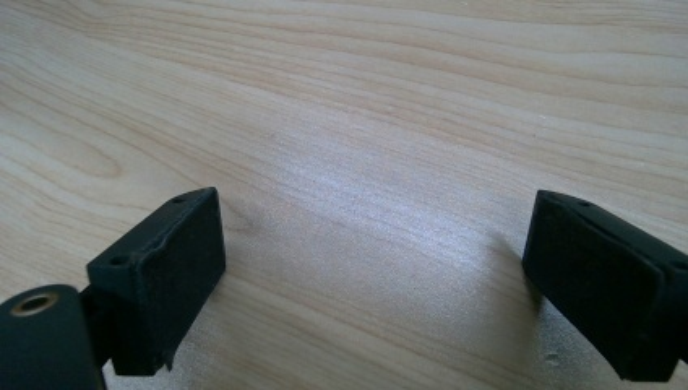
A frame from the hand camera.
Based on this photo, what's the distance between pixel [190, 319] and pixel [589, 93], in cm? 14.9
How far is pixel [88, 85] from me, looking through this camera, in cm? 13.1
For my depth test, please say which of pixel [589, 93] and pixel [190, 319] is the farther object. pixel [589, 93]
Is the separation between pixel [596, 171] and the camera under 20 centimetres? Yes
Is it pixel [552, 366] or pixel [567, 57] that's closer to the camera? pixel [552, 366]
